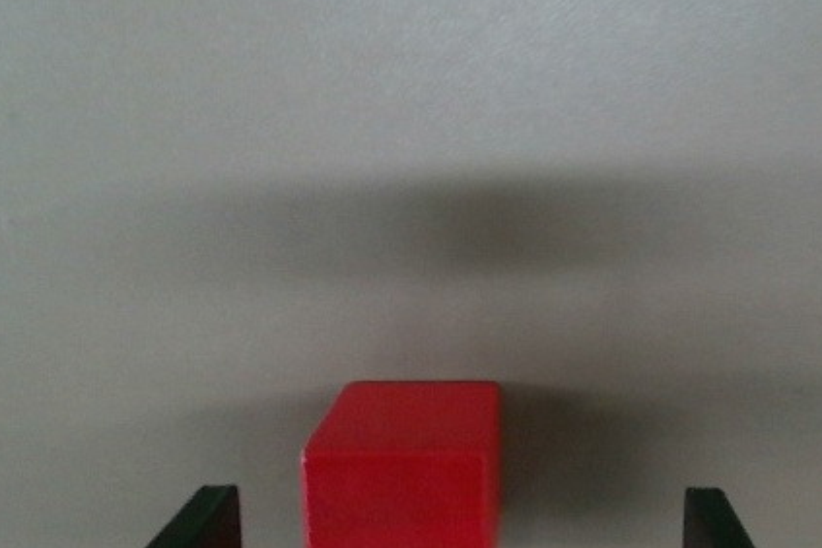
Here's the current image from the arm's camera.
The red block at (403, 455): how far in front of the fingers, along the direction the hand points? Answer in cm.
2.4
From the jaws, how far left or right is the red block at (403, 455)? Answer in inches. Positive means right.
-0.7
